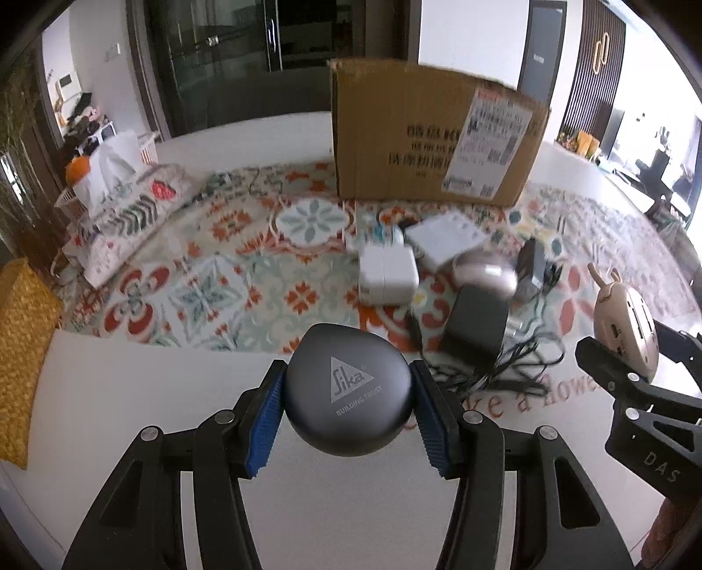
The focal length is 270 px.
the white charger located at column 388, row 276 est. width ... 4.4cm
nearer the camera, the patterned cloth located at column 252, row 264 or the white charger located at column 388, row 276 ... the white charger
